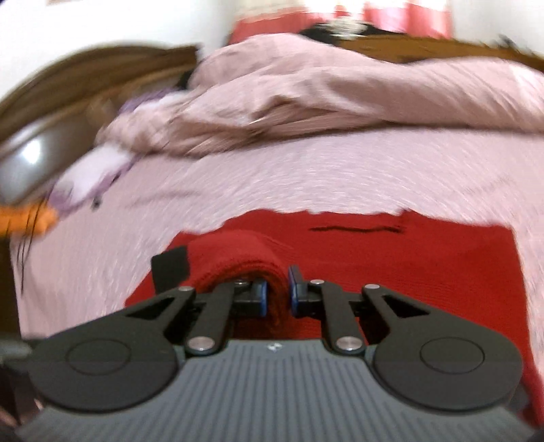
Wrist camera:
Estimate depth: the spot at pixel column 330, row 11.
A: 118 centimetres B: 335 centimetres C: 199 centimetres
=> C
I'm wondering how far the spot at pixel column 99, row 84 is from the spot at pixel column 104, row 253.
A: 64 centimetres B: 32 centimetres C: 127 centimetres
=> C
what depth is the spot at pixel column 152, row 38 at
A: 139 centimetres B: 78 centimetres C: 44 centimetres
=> A
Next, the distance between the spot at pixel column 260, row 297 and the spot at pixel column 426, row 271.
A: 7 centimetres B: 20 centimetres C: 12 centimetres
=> B
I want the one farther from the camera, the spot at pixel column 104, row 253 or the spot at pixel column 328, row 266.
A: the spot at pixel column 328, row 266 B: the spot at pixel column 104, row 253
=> B
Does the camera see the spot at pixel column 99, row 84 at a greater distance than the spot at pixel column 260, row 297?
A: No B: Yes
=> B
